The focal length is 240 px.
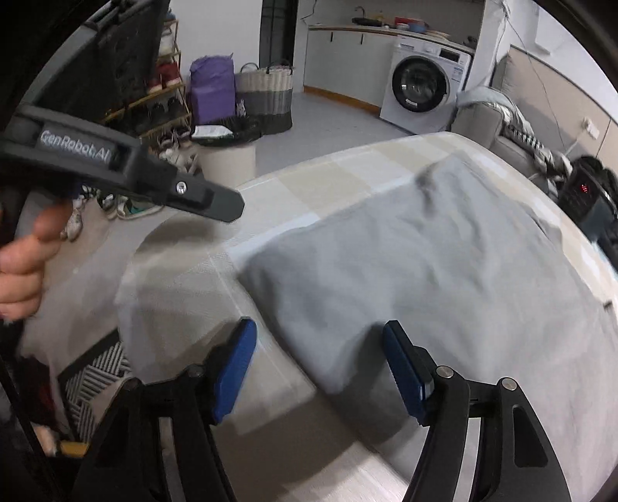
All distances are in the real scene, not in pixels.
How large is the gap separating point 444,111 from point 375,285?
2.035 meters

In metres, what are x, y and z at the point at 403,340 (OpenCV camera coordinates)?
(0.037, 0.032, 0.095)

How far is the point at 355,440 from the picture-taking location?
9.0 centimetres

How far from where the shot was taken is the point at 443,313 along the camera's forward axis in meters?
0.130

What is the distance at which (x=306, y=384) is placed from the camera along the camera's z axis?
105 mm

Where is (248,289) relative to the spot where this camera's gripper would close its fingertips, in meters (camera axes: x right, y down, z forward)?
(-0.042, -0.023, 0.007)

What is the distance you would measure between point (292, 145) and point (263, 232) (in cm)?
158.9

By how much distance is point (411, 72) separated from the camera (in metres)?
1.387

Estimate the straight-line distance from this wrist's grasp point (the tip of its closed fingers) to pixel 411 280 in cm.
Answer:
6.6

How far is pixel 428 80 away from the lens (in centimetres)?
132.8

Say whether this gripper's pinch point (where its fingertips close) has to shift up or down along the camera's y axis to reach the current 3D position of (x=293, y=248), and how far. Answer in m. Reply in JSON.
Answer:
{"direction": "up", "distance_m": 0.048}

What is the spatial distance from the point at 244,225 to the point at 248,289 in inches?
2.15

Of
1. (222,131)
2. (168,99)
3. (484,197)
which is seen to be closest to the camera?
(484,197)

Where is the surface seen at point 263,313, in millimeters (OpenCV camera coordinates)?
(-31, 26, 128)

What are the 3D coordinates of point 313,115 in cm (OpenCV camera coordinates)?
(-5.0, -145.5, 194.7)

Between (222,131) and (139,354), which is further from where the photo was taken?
(222,131)

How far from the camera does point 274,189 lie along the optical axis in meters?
0.194

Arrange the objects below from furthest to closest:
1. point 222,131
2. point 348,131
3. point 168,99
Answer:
1. point 348,131
2. point 168,99
3. point 222,131

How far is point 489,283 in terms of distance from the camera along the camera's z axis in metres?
0.148

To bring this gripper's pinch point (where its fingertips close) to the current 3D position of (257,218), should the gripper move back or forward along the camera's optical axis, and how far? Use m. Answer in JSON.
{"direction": "forward", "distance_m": 0.042}

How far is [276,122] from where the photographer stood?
1.457m

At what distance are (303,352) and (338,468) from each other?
6.3 cm

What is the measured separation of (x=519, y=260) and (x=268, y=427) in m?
0.247

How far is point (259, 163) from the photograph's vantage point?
1339mm

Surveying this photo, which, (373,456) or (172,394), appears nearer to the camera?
(172,394)

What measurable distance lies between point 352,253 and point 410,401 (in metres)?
0.101

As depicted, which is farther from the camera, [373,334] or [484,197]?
[484,197]
